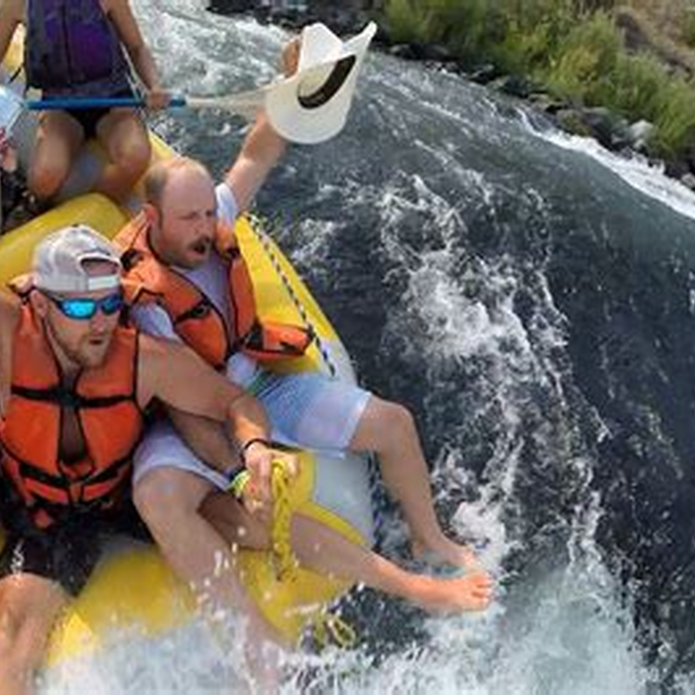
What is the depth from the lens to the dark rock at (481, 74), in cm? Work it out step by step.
Edges: (463, 74), (500, 74)
Real size across the view ≈ 22.9 cm
Size in pixels = 500 - 463 = 37 px
Focal length ≈ 1260 px
Distance = focal length × real size / size in pixels = 1260 × 22.9 / 37 = 779.8 cm
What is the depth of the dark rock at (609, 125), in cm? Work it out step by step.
Edges: (580, 118), (632, 142)
Real size across the view ≈ 34.7 cm
Size in pixels = √((632 - 580)² + (142 - 118)²) = 57 px
Distance = focal length × real size / size in pixels = 1260 × 34.7 / 57 = 767.1 cm
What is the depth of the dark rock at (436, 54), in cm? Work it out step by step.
Edges: (423, 52), (456, 58)
Real size across the view ≈ 21.3 cm
Size in pixels = √((456 - 423)² + (58 - 52)²) = 34 px
Distance = focal length × real size / size in pixels = 1260 × 21.3 / 34 = 789.4 cm
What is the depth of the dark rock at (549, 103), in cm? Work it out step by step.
Edges: (530, 94), (565, 109)
Real size across the view ≈ 23.6 cm
Size in pixels = √((565 - 530)² + (109 - 94)²) = 38 px
Distance = focal length × real size / size in pixels = 1260 × 23.6 / 38 = 782.5 cm
